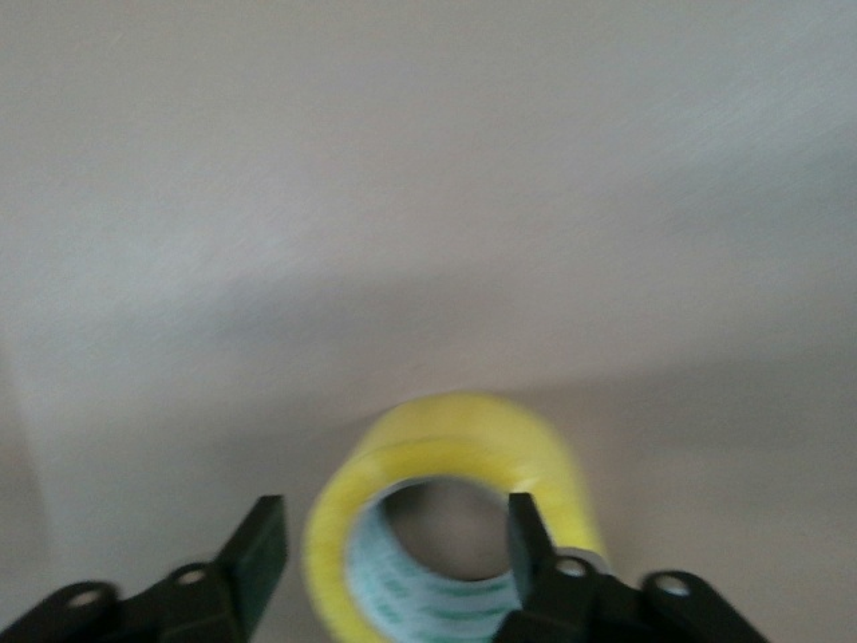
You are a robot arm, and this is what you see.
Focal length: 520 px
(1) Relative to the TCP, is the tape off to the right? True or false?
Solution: False
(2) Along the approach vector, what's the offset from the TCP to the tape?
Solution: Close to 34mm.
